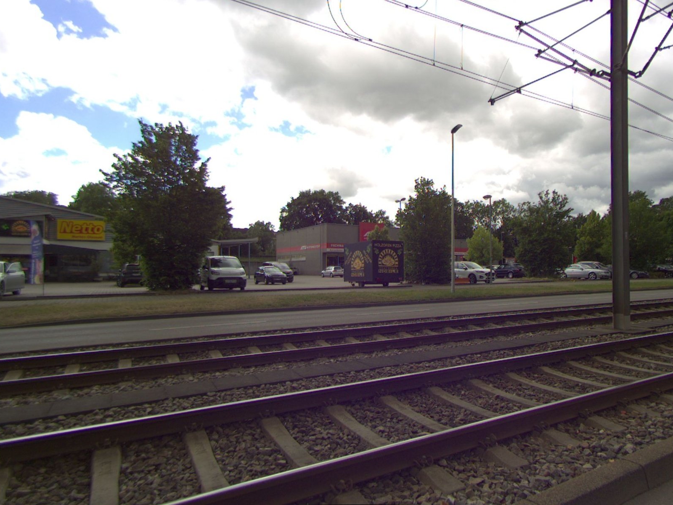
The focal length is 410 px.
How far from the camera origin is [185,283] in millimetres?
20999

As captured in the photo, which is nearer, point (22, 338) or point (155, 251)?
point (22, 338)

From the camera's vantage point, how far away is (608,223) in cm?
888

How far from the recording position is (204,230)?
780 inches

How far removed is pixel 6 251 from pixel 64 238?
734 centimetres

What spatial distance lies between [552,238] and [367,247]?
62.1ft

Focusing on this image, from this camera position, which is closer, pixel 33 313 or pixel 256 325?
pixel 256 325

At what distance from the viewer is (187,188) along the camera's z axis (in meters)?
18.9

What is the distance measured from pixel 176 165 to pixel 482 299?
52.5 ft

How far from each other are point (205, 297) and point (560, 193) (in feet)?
105

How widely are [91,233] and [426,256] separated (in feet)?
111

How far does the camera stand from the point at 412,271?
94.3 ft

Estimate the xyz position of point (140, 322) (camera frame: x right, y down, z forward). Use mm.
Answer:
(-5358, 1863, 11685)

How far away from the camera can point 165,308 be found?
14279 mm

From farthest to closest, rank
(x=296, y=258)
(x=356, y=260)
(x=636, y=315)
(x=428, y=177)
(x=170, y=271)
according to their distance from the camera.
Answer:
1. (x=296, y=258)
2. (x=428, y=177)
3. (x=356, y=260)
4. (x=170, y=271)
5. (x=636, y=315)

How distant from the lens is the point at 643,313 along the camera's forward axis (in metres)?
10.9

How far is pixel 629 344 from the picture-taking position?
682 cm

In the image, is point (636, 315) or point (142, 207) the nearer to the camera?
point (636, 315)

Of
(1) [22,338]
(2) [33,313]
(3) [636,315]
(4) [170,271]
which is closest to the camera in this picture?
(1) [22,338]

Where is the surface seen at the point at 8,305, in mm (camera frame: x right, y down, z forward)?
(-10531, 1636, 13977)

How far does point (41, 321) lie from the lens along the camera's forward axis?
12.4m

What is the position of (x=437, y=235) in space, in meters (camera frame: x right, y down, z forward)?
(6.98, -1.13, 28.08)

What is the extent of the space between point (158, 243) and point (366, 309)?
11.1 metres
